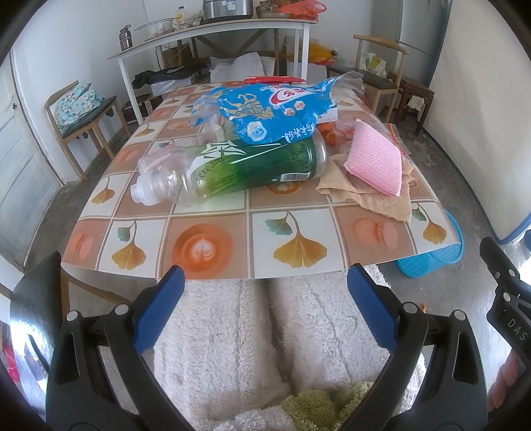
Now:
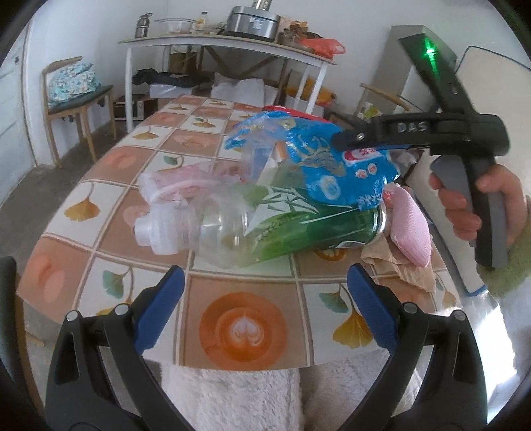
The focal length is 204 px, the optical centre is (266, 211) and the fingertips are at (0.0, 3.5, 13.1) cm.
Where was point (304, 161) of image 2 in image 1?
[233, 115]
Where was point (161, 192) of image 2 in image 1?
[148, 167]
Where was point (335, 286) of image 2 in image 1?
[282, 213]
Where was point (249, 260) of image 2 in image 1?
[200, 198]
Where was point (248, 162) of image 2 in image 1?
[213, 132]
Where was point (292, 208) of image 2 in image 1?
[222, 154]
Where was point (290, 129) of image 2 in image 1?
[219, 97]
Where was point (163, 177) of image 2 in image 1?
[150, 157]
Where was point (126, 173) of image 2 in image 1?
[131, 163]
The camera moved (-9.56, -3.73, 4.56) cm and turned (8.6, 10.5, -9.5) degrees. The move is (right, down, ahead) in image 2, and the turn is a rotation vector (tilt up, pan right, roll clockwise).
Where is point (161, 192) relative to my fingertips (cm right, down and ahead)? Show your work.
In image 1: (148, 167)
Lens distortion: too large to triangulate
Depth by eye ≈ 17.3 cm
Right of the camera ≈ -9.8 cm
Down from the camera ≈ -1.8 cm
From the fingertips = (right, down, depth) - fingertips = (-9.8, -1.8, 17.3) - (0.0, 3.5, 13.1) = (-9.8, -5.3, 4.2) cm
Between the fingers? no
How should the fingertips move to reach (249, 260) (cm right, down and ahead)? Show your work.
In image 1: (200, 198)
Lens distortion: small
Corrected for the turn = (200, 198) rotated by (-8.6, -10.5, 9.5) degrees = (157, 214)
Shift in x = 157 - 249 = -92 px
Pixels from centre = 157 - 266 = -109 px
Depth = (focal length * move right - pixels from centre * move ahead) / shift = (204 * (-9.56) - (-109) * 4.56) / (-92) = (-1950.24 - (-497.04)) / (-92) = -1453.2 / (-92) = 15.8 cm
Right of the camera = (x - centre x) * depth / focal length = (249 - 266) * 15.8 / 204 = -1.3 cm
Down from the camera = (y - centre y) * depth / focal length = (260 - 211) * 15.8 / 204 = 3.8 cm
From the fingertips = (right, down, depth) - fingertips = (-1.3, 3.8, 15.8) - (0.0, 3.5, 13.1) = (-1.3, 0.3, 2.7) cm
Between the fingers? no
